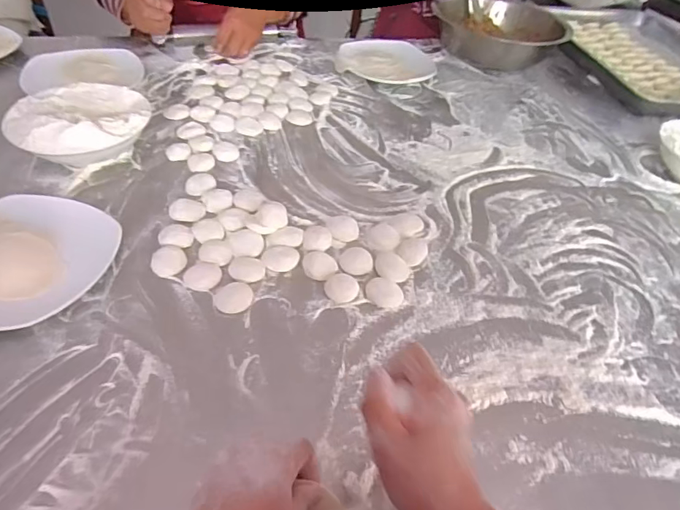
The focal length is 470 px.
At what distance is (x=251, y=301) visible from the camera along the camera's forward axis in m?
0.50

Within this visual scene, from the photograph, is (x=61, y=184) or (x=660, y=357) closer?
(x=660, y=357)

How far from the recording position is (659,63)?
1.07 meters

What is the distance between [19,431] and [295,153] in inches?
18.91

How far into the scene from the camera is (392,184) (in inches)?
26.58

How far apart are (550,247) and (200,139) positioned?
0.52 meters

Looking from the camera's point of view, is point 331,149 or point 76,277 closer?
point 76,277

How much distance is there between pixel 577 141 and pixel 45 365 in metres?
0.85

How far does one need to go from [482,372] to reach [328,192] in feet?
1.03

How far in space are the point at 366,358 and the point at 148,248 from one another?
0.916 ft

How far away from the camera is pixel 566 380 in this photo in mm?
475

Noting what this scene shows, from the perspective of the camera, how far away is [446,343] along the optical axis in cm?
49.0

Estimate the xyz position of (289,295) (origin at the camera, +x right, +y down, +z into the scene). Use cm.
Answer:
(-5.5, 4.4, 51.2)

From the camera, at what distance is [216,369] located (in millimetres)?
441

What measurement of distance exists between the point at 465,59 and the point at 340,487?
0.89 metres

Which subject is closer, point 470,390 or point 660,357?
point 470,390

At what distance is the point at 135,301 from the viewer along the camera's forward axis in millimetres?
490

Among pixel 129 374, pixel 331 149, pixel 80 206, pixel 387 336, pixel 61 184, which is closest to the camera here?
pixel 129 374

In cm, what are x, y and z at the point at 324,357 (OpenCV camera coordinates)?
(-1.6, 10.1, 46.2)

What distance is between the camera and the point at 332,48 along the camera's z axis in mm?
1035

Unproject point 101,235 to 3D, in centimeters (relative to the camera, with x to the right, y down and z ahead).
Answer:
(-26.6, -2.2, 52.5)

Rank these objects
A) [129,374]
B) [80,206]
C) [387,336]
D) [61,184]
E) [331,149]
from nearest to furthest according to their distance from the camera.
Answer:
1. [129,374]
2. [387,336]
3. [80,206]
4. [61,184]
5. [331,149]

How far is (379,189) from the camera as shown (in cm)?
66.3
